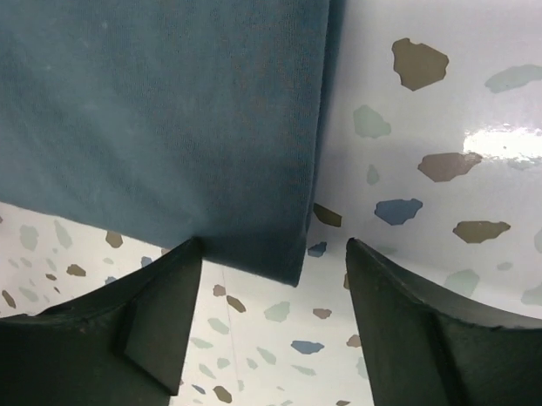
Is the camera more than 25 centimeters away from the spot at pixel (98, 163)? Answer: no
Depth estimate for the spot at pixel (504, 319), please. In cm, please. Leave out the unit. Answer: 6.4
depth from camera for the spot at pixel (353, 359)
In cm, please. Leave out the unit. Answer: 18.9
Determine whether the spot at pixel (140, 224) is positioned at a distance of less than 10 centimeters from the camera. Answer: no
